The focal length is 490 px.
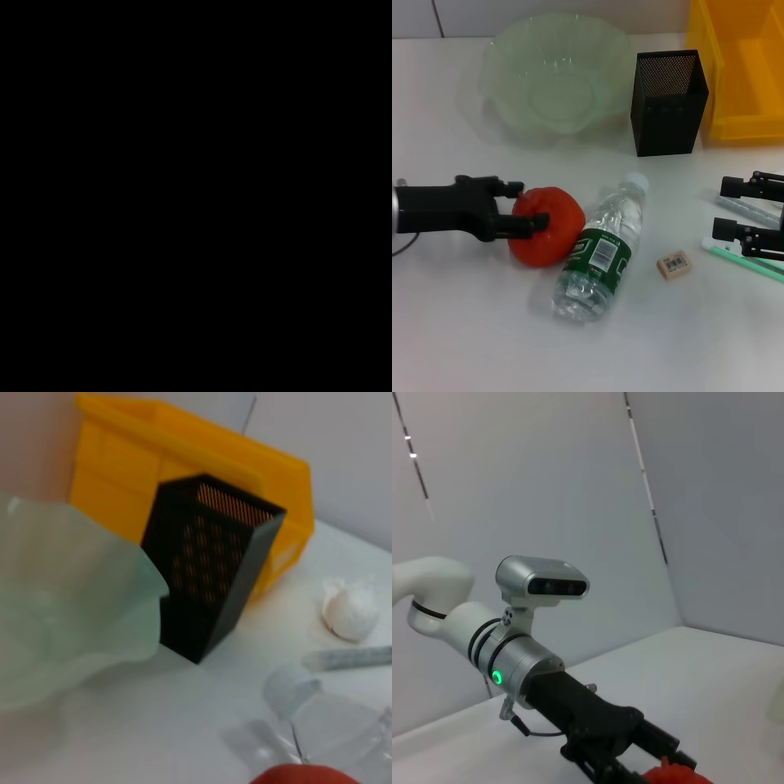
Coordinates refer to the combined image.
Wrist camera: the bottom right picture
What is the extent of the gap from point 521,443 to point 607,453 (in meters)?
0.16

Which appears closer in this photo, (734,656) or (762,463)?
(762,463)

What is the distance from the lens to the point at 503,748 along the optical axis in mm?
654

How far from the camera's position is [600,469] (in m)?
0.92

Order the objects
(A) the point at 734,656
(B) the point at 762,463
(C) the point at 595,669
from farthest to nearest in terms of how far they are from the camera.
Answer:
(C) the point at 595,669, (A) the point at 734,656, (B) the point at 762,463

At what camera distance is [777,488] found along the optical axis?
64.5 cm

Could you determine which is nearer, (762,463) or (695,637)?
(762,463)

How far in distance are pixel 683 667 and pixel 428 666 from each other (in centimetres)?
43.0

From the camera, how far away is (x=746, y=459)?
681 mm

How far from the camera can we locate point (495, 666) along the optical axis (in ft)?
1.64

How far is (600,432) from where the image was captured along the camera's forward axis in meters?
0.91

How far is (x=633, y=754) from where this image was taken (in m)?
0.55

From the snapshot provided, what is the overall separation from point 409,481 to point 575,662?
431mm

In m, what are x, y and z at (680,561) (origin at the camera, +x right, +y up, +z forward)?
(0.174, 0.050, 0.927)

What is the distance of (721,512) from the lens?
0.77 metres

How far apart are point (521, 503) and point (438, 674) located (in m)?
0.33

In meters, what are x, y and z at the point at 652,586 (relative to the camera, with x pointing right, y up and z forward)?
(0.126, 0.004, 0.974)
